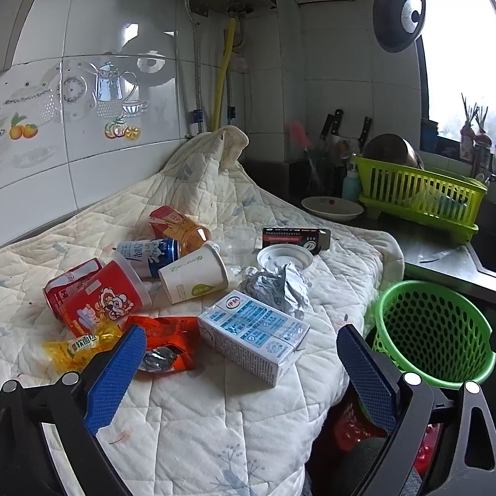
Question: Excluding the object nearer the left edge of the view, which one remains, the white paper cup at (198,273) or the red snack cup at (116,293)?
1) the white paper cup
2) the red snack cup
Answer: 1) the white paper cup

Question: A robot ignoring depth compares the image sizes of the yellow wrapper at (71,356) and the white paper cup at (198,273). Would it overestimate or underestimate the true size of the white paper cup at (198,273) relative to the yellow wrapper at (71,356)?
1) underestimate
2) overestimate
Answer: 1) underestimate

Question: Rotate the picture 90 degrees clockwise. Does the yellow wrapper at (71,356) end up below or above the white paper cup at (198,273)?
1) below
2) above
Answer: 2) above

